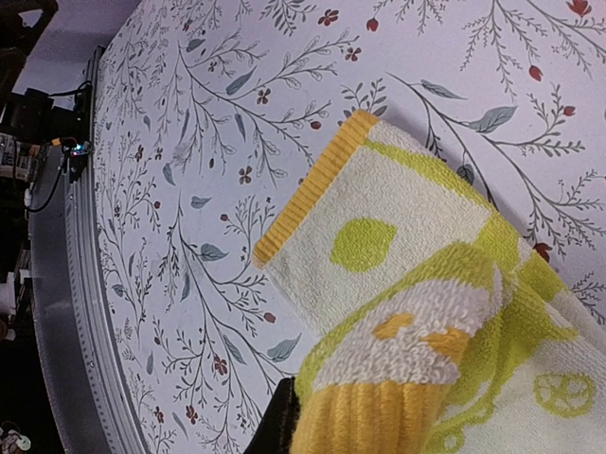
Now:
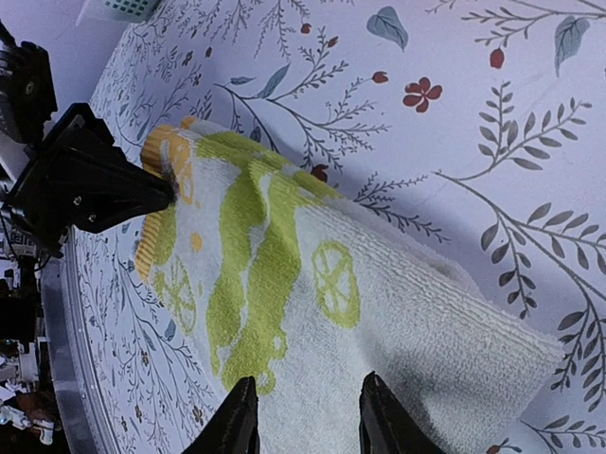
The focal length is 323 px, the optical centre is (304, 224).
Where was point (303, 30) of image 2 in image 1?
[532, 73]
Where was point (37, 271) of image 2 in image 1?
[27, 198]
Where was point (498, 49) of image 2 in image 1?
out of view
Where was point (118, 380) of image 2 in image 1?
[160, 371]
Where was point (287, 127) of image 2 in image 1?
[511, 185]
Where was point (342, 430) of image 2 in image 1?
out of view
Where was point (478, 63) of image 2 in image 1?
out of view
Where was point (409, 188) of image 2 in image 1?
out of view
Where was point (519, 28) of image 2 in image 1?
out of view
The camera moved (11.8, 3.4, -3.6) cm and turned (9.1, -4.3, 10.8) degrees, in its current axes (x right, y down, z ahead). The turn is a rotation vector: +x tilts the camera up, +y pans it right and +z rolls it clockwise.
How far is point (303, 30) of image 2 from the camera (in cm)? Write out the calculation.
Match in image 1: (532, 73)
Lens distortion: too large to triangulate
Depth by eye ≈ 17.1 cm
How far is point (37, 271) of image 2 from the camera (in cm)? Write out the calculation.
Match in image 1: (27, 198)
Lens distortion: too large to triangulate
Depth by eye ≈ 79.1 cm
